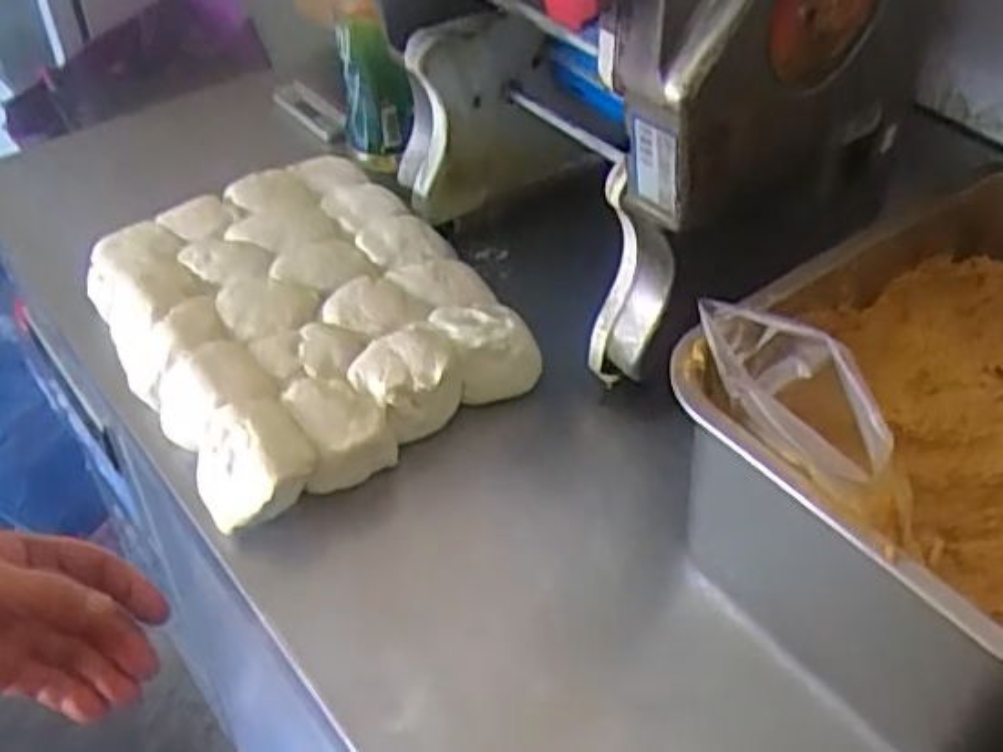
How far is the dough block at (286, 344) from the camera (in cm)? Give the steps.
Edges: (143, 404), (454, 250)
Physical size: about 24.8 cm
Size in pixels = sqrt((454 - 143)^2 + (404 - 250)^2) = 347 px
Focal length: about 1050 px
Depth = focal length * physical size / size in pixels = 1050 * 24.8 / 347 = 75.0 cm
